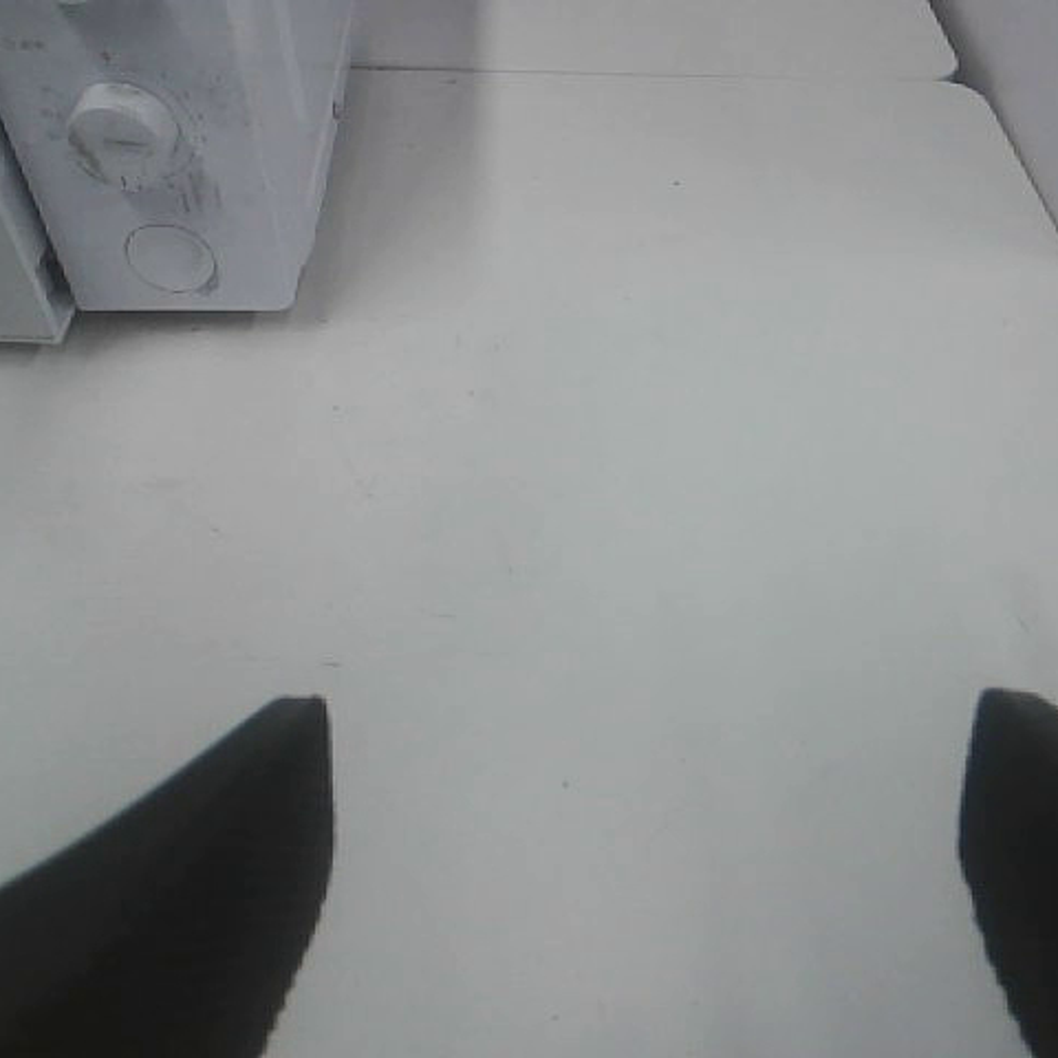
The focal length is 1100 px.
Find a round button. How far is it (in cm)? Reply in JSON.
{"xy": [168, 254], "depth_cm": 47.2}
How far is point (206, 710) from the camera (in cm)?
38.8
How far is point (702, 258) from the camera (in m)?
0.574
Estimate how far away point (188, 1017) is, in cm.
8.4
